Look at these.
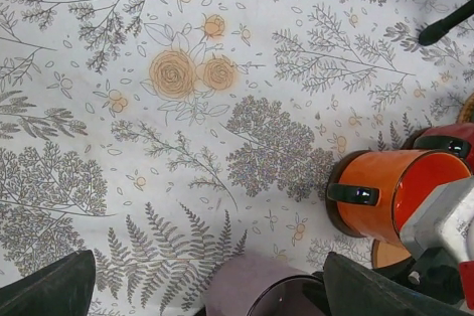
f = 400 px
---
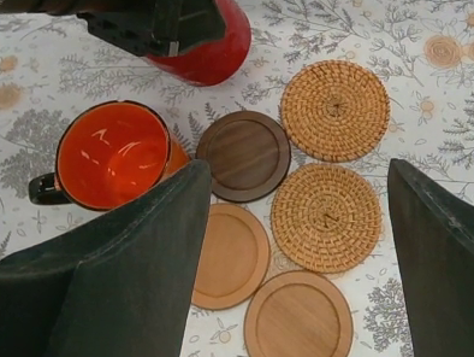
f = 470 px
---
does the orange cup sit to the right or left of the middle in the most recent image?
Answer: Left.
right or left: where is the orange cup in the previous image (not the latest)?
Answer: Right.
